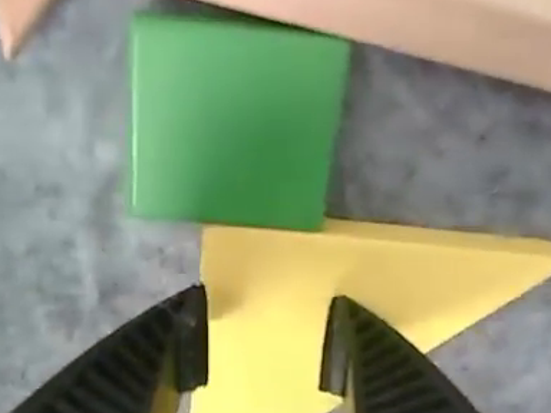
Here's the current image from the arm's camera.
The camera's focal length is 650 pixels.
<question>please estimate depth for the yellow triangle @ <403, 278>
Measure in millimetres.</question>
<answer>123 millimetres</answer>
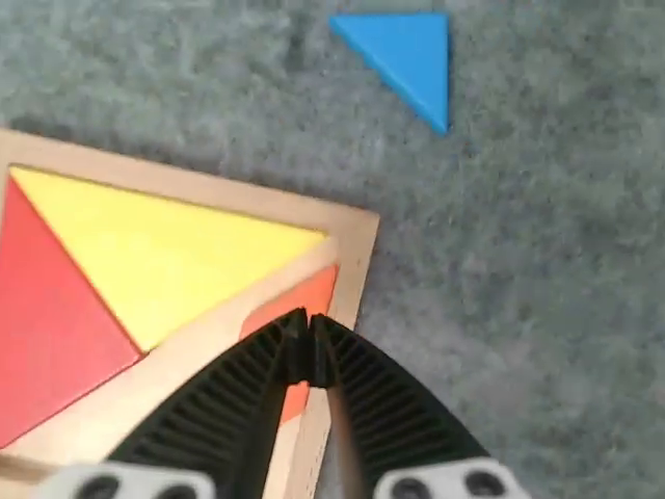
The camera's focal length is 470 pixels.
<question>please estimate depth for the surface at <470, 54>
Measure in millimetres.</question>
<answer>147 millimetres</answer>
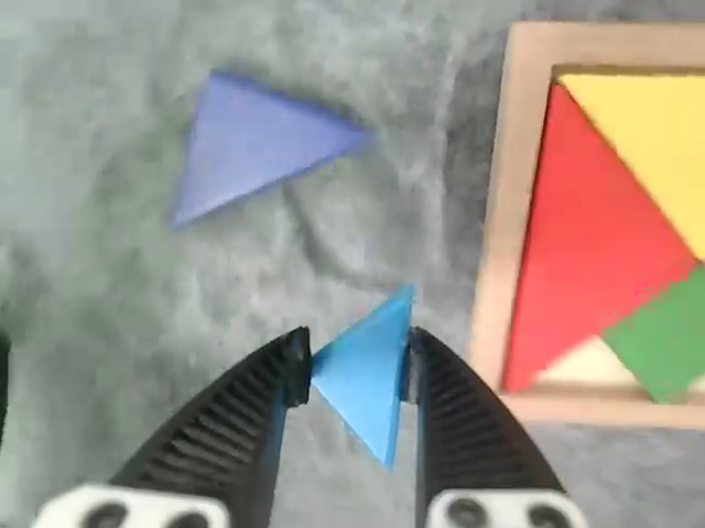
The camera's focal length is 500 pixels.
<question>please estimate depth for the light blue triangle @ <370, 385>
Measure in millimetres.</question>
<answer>120 millimetres</answer>
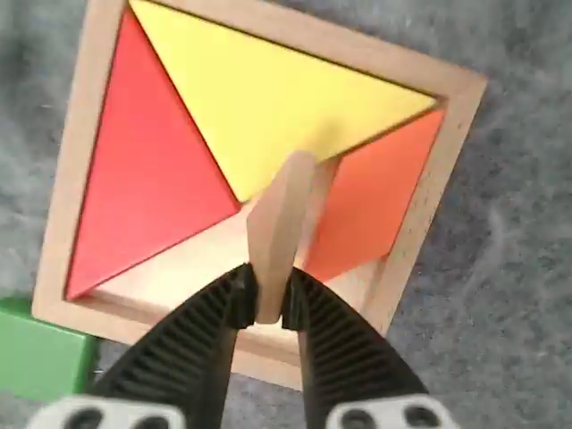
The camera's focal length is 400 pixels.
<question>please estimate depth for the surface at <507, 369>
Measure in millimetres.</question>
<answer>153 millimetres</answer>
